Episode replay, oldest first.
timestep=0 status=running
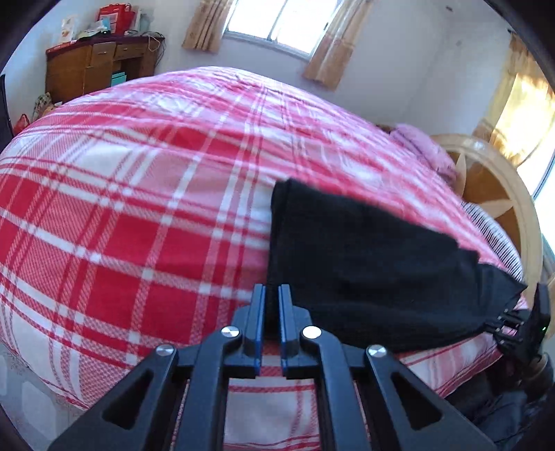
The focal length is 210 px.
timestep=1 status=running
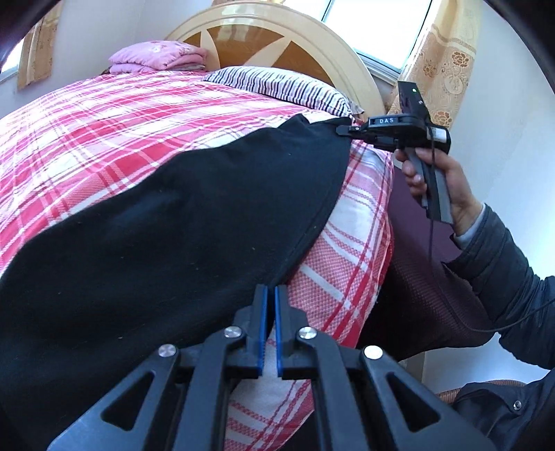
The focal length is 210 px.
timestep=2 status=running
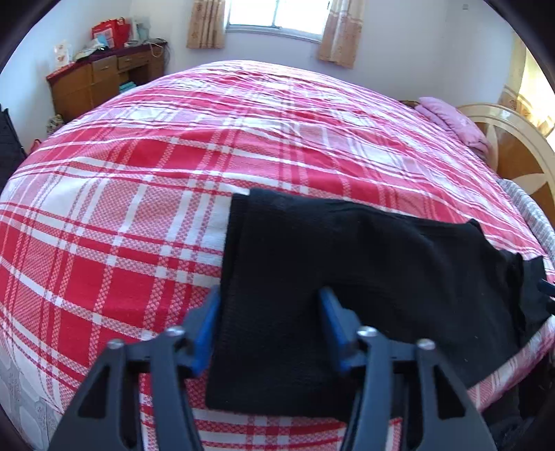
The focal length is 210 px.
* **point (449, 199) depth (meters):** 0.220
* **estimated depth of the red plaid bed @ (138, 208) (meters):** 0.125
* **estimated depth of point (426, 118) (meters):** 0.891
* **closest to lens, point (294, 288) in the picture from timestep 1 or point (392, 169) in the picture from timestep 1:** point (294, 288) in the picture from timestep 1
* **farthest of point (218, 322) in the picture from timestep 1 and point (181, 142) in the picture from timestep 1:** point (181, 142) in the picture from timestep 1
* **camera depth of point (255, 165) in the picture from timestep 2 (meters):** 0.172
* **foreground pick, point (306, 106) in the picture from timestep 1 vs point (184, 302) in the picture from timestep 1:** point (184, 302) in the picture from timestep 1
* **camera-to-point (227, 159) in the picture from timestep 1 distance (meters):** 0.189
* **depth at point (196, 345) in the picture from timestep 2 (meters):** 0.069
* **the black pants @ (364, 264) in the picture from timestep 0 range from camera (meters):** 0.163
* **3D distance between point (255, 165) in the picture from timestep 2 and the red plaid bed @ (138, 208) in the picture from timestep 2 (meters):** 0.100
